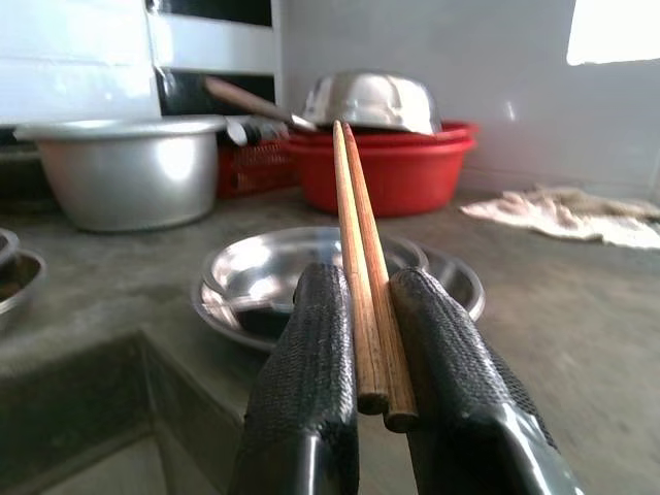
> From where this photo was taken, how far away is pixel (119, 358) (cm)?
Roughly 28.2 cm from the viewpoint.
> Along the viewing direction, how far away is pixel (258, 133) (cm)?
Its depth is about 63.5 cm.
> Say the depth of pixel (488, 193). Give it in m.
0.680 m.
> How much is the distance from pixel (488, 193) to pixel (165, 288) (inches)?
roughly 20.8 in
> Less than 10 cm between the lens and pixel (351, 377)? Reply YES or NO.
YES
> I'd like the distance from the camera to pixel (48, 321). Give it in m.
Roughly 0.298 m from the viewpoint.
